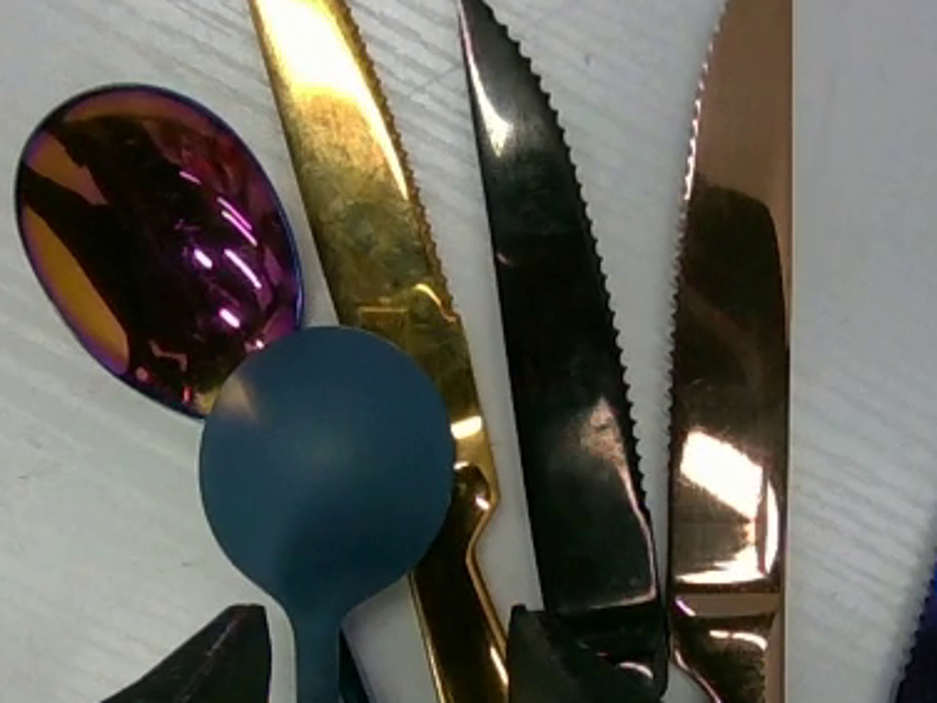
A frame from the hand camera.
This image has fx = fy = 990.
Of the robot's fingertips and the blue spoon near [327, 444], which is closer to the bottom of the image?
the robot's fingertips

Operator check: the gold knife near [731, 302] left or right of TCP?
right

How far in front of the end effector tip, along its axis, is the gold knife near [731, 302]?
~0.044 m

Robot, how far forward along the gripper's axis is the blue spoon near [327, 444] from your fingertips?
~0.021 m

